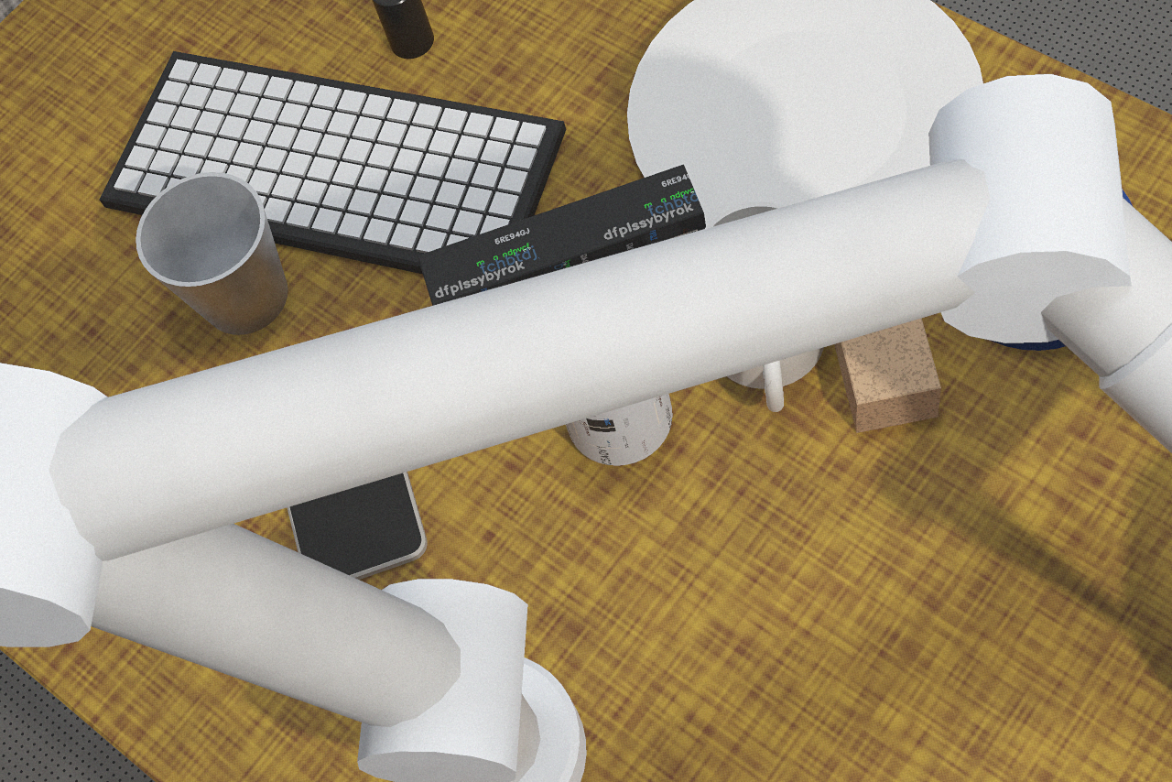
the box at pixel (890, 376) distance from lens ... 95.4 centimeters.
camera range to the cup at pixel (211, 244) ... 107.9 centimeters.
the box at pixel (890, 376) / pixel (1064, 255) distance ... 32.4 centimeters.
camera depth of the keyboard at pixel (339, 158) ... 111.3 centimeters.
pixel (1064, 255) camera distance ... 63.2 centimeters.
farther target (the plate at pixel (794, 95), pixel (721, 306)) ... The plate at pixel (794, 95).
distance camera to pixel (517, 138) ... 109.6 centimeters.
